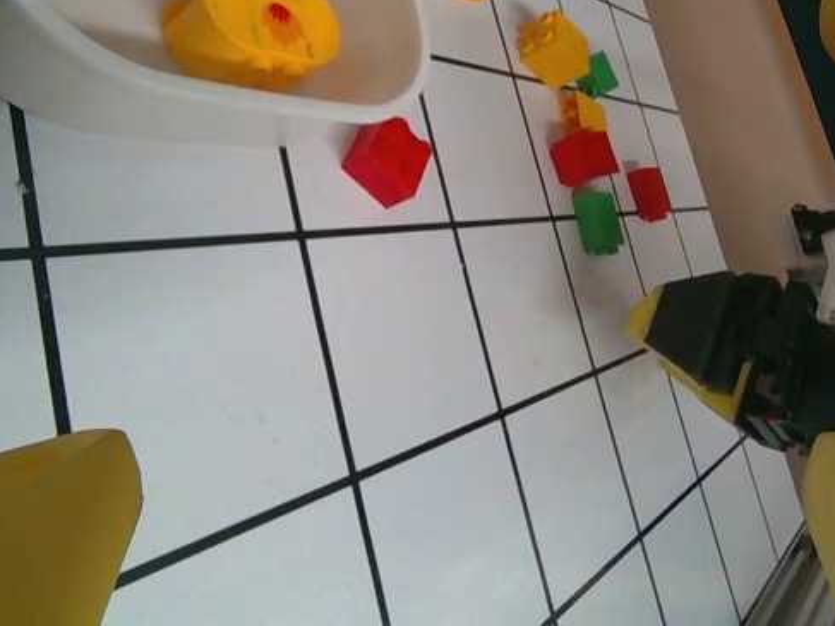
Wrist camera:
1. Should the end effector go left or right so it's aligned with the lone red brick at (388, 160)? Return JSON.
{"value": "left"}
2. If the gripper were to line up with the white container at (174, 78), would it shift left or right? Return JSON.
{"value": "left"}
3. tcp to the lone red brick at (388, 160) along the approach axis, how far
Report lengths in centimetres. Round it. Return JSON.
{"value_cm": 22}
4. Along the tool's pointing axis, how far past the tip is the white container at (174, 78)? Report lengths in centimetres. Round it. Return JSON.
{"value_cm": 11}
